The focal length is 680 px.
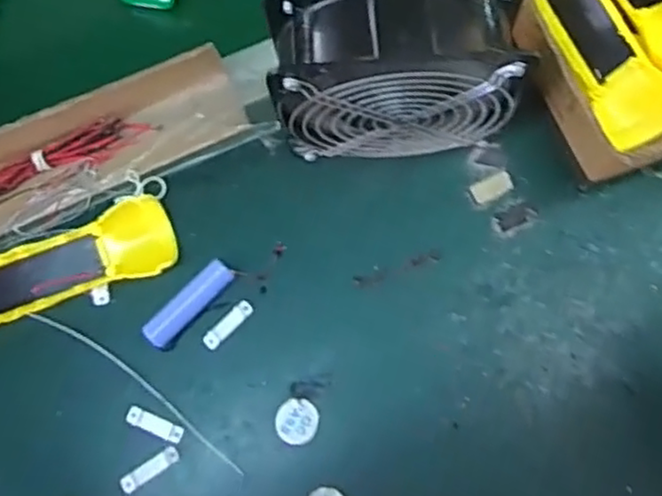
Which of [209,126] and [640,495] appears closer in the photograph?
[640,495]

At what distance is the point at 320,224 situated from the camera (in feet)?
1.604

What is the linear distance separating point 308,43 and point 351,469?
275mm

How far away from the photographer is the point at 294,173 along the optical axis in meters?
0.494

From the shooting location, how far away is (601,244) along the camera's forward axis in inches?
18.87

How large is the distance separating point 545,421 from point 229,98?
0.319 meters

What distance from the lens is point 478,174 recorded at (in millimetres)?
490

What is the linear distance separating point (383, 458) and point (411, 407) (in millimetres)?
36

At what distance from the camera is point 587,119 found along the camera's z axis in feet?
1.360

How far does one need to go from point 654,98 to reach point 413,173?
0.172 metres

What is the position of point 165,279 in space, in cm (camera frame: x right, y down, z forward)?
(-11.3, 2.0, 49.8)

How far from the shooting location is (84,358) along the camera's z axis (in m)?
0.489

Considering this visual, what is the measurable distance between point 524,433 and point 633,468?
7.5 centimetres

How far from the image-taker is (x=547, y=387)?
1.524 ft

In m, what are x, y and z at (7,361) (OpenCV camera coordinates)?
(-0.215, 0.074, 0.497)

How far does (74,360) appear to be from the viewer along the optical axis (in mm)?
491

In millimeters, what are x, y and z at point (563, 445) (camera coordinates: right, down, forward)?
(156, 131, 461)

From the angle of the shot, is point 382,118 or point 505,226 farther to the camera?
point 505,226

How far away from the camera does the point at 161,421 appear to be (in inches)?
18.77

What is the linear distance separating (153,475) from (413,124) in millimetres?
279

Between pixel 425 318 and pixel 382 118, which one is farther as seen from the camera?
pixel 425 318
